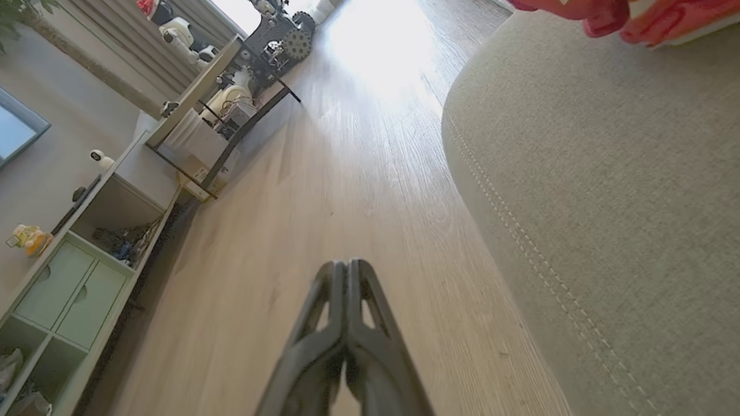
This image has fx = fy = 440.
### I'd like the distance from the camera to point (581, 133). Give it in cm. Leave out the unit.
26.4

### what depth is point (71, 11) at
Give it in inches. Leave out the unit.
128.0

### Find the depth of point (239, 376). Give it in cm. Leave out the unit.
106.8

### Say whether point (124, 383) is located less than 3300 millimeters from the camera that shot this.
Yep.

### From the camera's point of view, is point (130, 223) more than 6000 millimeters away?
Nope.

